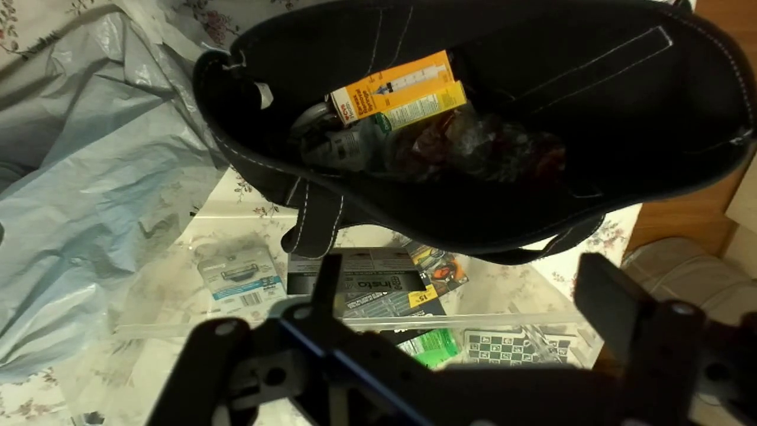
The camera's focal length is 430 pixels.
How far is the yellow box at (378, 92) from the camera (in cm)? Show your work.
Physical size ≈ 13.3 cm
Opposite edges: (335, 107), (450, 68)
Size in pixels = √((450 - 335)² + (107 - 68)²) = 121 px
Depth = focal length · physical size / size in pixels = 430 · 13.3 / 121 = 47.3 cm
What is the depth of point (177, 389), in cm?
8.7
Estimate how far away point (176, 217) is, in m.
0.431
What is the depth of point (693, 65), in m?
0.386
